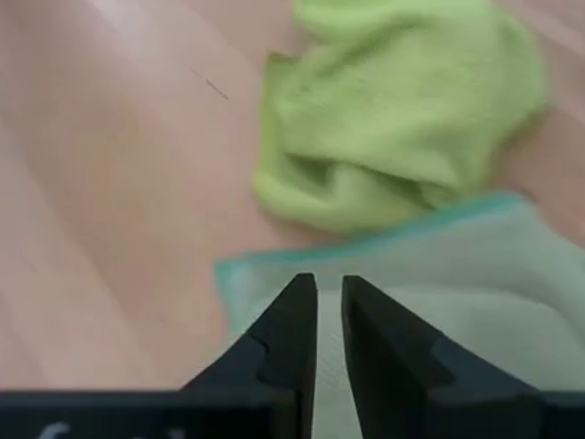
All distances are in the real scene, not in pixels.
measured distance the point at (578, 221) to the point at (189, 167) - 20.0 centimeters.
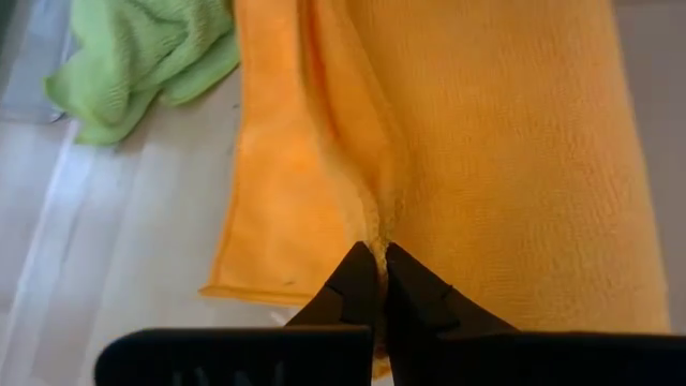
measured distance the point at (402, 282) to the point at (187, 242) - 16.6 centimeters.
